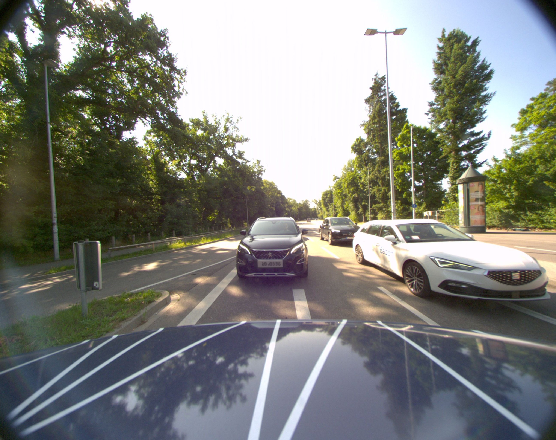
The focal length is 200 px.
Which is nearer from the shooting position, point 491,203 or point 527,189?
point 527,189

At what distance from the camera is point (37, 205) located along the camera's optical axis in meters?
12.3

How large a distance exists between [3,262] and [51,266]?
2.57m

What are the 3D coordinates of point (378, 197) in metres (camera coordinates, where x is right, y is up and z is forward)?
(19.85, 4.85, 39.04)

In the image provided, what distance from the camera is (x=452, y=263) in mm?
3263

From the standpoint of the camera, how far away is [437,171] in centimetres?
2886

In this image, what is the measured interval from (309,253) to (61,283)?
29.9 ft

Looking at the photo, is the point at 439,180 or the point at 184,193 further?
the point at 439,180

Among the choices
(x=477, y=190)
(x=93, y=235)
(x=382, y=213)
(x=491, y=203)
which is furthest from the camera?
(x=382, y=213)

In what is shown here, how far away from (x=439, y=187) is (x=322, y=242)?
28.4 metres

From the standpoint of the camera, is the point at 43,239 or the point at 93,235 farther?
the point at 93,235

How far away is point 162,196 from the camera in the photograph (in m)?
21.5

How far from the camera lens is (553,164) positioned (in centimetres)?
1429

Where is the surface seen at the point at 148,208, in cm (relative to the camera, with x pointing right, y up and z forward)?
(-1365, 140, 2045)

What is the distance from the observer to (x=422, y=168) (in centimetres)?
2972

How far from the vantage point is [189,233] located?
24.8 meters

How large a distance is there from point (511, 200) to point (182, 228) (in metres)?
30.6

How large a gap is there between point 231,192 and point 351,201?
32.6 meters

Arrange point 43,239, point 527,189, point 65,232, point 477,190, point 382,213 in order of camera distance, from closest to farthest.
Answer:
point 43,239 → point 65,232 → point 477,190 → point 527,189 → point 382,213

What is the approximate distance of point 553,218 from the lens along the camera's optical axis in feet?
45.9

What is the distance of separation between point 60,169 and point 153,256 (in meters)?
8.68

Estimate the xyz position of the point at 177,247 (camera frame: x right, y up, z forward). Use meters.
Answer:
(-6.92, -1.69, 13.27)

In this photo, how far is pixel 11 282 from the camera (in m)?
6.59
